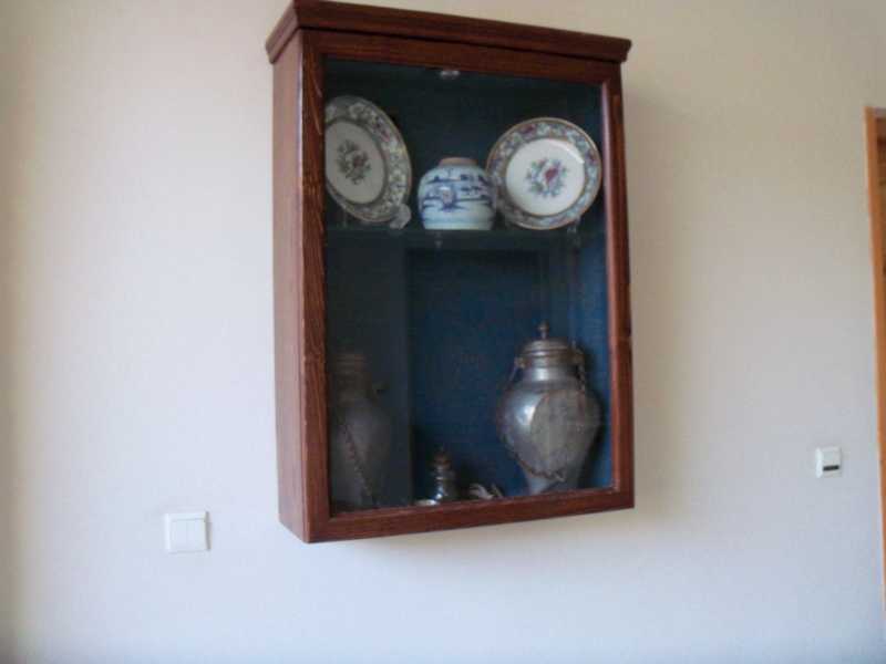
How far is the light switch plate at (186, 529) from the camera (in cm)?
184.8
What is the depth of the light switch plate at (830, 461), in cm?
248.7
